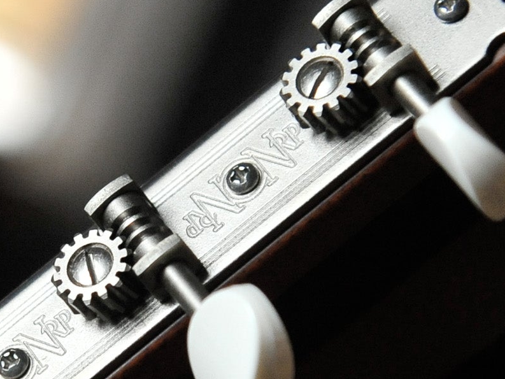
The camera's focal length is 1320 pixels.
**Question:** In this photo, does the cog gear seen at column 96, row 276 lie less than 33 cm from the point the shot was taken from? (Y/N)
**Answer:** Y.

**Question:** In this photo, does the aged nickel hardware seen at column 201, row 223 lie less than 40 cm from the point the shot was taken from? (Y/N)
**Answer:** Y.

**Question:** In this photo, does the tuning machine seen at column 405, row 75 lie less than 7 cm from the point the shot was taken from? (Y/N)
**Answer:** N.

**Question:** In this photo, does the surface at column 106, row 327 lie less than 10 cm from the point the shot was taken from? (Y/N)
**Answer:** N.

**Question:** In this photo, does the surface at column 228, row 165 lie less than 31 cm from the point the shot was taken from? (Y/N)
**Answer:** Y.

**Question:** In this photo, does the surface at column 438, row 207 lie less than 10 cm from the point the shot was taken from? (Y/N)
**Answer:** N.

